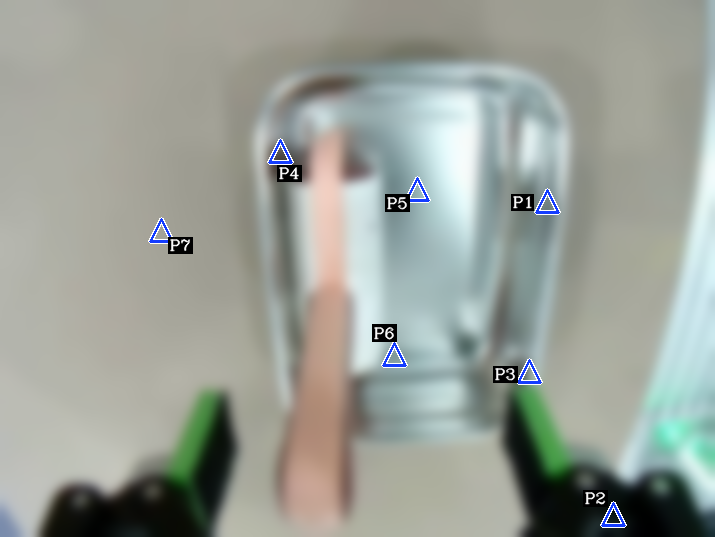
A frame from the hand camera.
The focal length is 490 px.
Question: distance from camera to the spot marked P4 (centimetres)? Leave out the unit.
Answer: 21.0

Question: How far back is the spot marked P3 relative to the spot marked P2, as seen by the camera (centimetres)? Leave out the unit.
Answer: 14.7

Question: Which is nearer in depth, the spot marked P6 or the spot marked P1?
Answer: spot marked P1

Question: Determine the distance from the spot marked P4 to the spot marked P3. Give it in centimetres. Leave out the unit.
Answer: 16.0

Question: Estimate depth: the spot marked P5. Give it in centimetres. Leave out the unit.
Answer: 25.3

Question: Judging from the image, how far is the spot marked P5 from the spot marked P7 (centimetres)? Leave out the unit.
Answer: 14.4

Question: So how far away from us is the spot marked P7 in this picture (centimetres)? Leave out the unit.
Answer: 26.4

